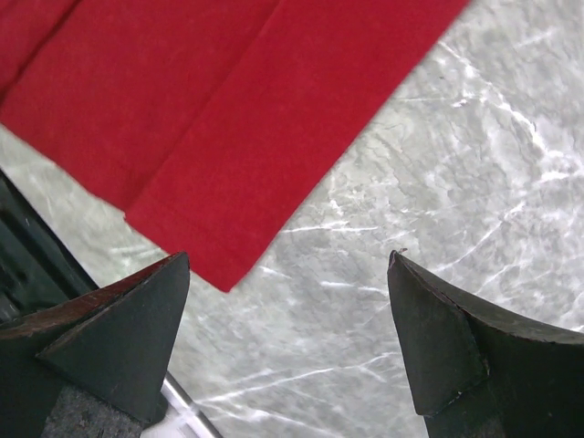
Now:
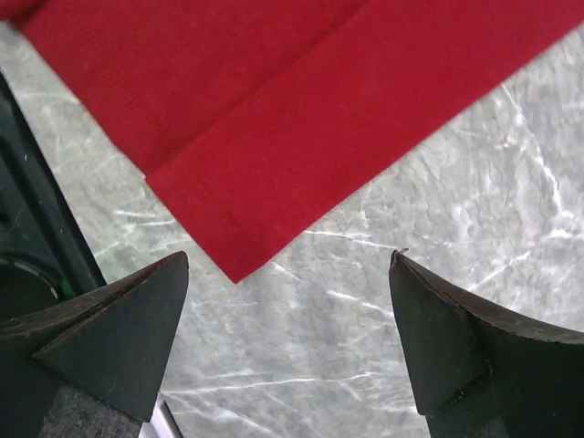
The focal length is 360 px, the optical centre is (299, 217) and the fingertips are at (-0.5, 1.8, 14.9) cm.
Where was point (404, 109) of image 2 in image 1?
[344, 95]
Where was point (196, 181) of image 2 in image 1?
[167, 208]
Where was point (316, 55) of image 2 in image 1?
[242, 68]
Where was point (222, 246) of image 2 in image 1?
[206, 262]
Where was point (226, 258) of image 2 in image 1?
[213, 272]
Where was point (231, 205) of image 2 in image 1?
[205, 223]
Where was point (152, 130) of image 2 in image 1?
[119, 173]
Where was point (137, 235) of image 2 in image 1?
[134, 267]
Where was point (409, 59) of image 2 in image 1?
[333, 47]
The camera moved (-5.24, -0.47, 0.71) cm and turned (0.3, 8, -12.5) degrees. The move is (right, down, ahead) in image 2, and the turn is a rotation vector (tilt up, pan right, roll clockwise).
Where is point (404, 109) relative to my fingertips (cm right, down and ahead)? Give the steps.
Same point in image 1: (344, 95)
Lens distortion: small
With the camera's turn undone = (344, 95) rotated by (-0.3, -8, 12.5) degrees = (319, 106)
Disparity in x = 319 - 404 = -85 px
Pixels from centre = 319 - 299 = 20 px
Depth = (focal length * move right - pixels from centre * move ahead) / disparity = (360 * (-5.24) - 20 * 0.71) / (-85) = (-1886.4 - 14.2) / (-85) = -1900.6 / (-85) = 22.4 cm
Right of the camera = (x - centre x) * depth / focal length = (404 - 299) * 22.4 / 360 = 6.5 cm
Down from the camera = (y - centre y) * depth / focal length = (109 - 217) * 22.4 / 360 = -6.7 cm
From the fingertips = (right, down, depth) - fingertips = (6.5, -6.7, 22.4) - (-0.5, 1.8, 14.9) = (7.0, -8.5, 7.5) cm
Between the fingers? no
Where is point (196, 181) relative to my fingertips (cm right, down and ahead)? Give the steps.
Same point in image 1: (167, 208)
Lens distortion: small
With the camera's turn undone = (167, 208) rotated by (-0.3, -8, 12.5) degrees = (112, 174)
Disparity in x = 112 - 196 = -84 px
Pixels from centre = 112 - 299 = -187 px
Depth = (focal length * move right - pixels from centre * move ahead) / disparity = (360 * (-5.24) - (-187) * 0.71) / (-84) = (-1886.4 - (-132.77)) / (-84) = -1753.63 / (-84) = 20.9 cm
Right of the camera = (x - centre x) * depth / focal length = (196 - 299) * 20.9 / 360 = -6.0 cm
Down from the camera = (y - centre y) * depth / focal length = (181 - 217) * 20.9 / 360 = -2.1 cm
From the fingertips = (right, down, depth) - fingertips = (-6.0, -2.1, 20.9) - (-0.5, 1.8, 14.9) = (-5.5, -3.9, 6.0) cm
Between the fingers? no
